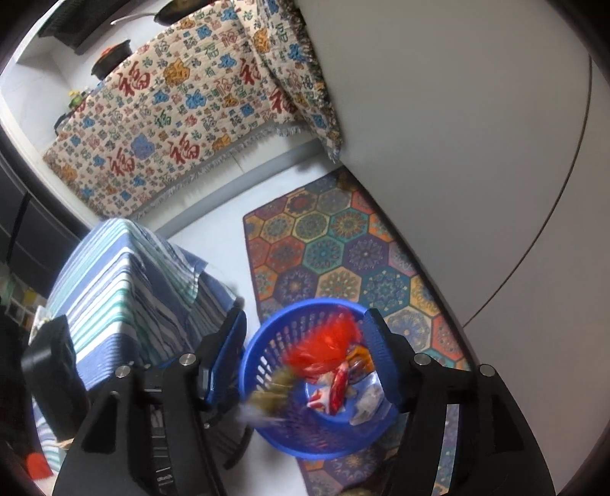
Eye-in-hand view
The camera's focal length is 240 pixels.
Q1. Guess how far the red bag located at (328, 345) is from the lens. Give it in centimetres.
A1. 44.4

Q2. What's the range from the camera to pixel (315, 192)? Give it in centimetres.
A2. 87.5

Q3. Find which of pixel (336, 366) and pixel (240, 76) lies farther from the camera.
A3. pixel (240, 76)

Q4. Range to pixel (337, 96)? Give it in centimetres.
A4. 44.7

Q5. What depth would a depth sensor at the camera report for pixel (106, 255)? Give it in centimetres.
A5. 31.0

